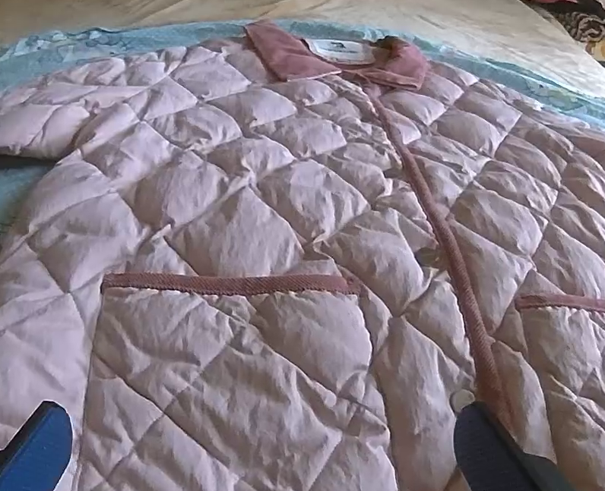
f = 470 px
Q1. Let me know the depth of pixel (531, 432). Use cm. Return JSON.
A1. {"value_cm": 19.8}

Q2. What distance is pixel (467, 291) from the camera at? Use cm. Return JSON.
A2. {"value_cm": 26.3}

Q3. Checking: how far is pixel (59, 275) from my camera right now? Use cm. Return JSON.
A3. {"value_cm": 23.1}

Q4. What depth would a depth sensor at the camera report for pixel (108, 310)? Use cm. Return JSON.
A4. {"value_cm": 22.1}

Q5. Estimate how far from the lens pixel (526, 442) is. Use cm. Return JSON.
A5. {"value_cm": 19.4}

